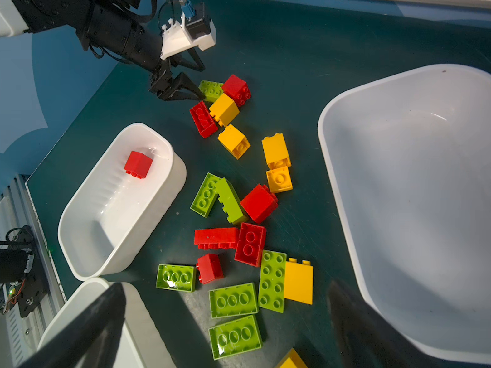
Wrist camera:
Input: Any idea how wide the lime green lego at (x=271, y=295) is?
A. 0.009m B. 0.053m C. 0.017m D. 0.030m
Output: D. 0.030m
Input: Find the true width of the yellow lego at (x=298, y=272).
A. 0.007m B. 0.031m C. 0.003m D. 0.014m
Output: B. 0.031m
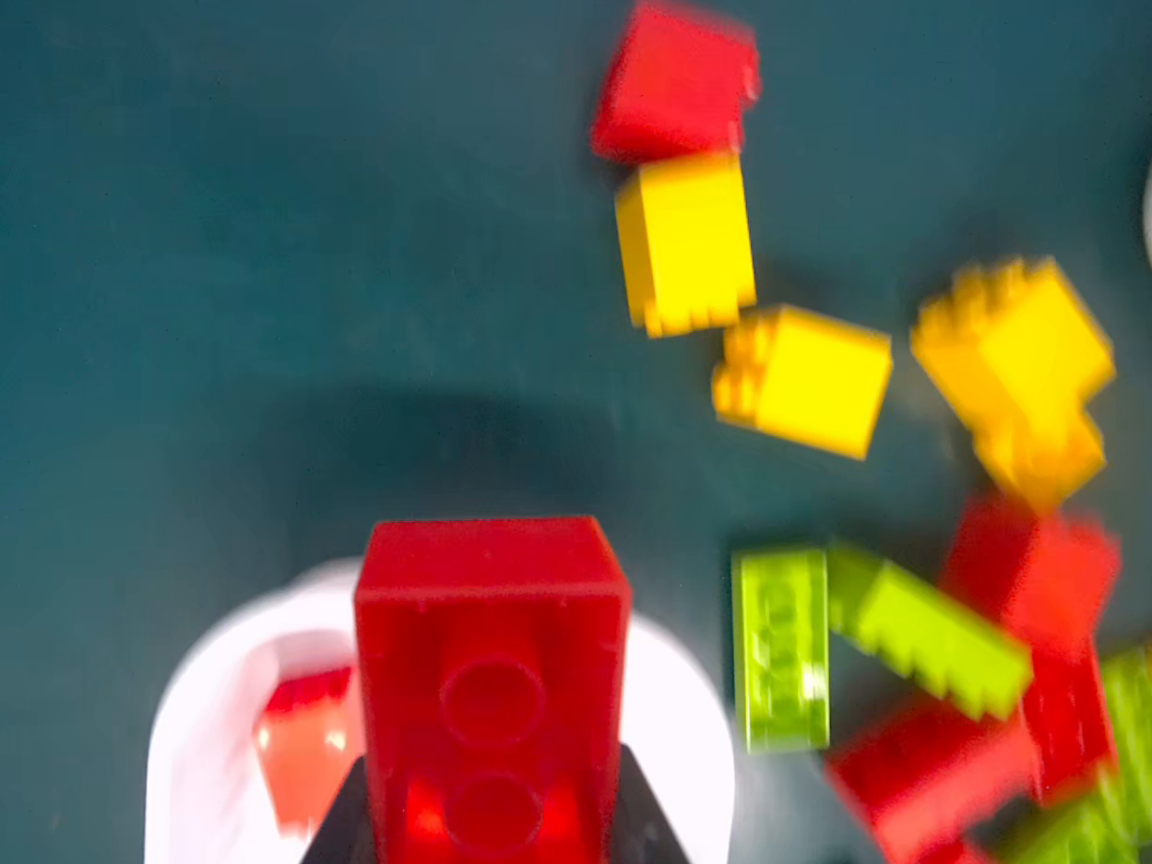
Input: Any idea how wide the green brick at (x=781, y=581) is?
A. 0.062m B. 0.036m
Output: B. 0.036m
